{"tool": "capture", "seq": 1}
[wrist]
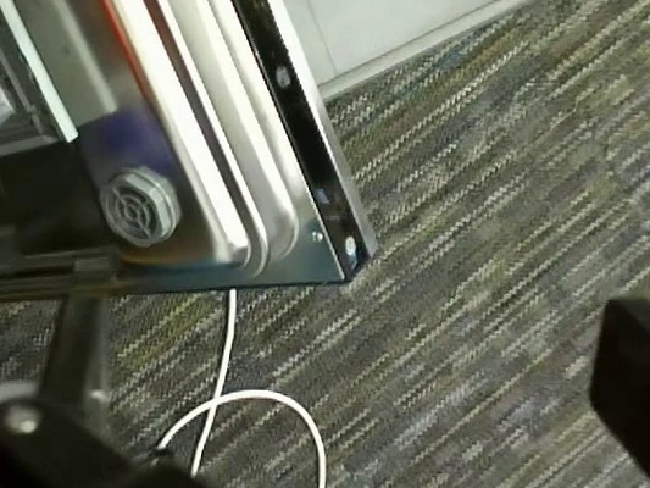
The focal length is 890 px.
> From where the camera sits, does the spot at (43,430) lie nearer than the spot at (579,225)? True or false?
True
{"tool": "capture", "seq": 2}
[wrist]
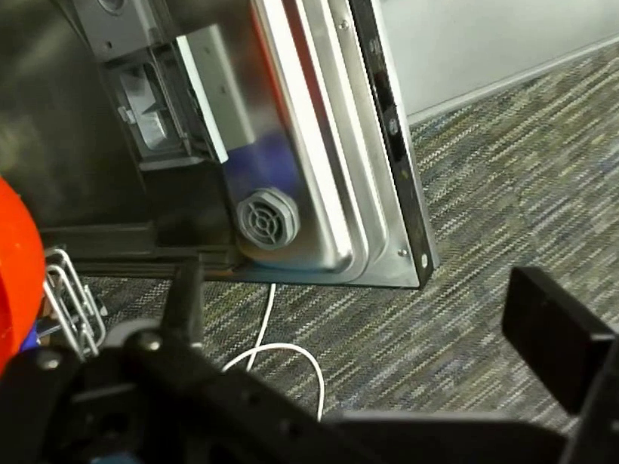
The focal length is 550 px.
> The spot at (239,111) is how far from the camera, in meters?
About 0.42 m
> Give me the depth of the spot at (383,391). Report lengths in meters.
About 1.42 m
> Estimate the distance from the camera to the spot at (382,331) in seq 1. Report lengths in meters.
About 1.43 m
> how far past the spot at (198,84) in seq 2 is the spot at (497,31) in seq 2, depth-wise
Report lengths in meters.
About 0.88 m
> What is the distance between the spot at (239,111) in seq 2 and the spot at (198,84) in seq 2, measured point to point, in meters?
About 0.04 m
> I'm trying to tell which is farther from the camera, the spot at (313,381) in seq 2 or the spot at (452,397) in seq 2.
The spot at (452,397) in seq 2
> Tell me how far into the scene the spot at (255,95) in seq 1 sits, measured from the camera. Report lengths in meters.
About 0.52 m
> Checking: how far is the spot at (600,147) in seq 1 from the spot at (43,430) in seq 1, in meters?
About 1.50 m
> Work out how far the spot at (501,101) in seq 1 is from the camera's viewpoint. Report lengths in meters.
About 1.42 m
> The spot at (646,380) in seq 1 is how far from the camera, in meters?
About 0.15 m
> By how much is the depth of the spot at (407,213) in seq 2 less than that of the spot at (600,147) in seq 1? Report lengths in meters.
1.07 m
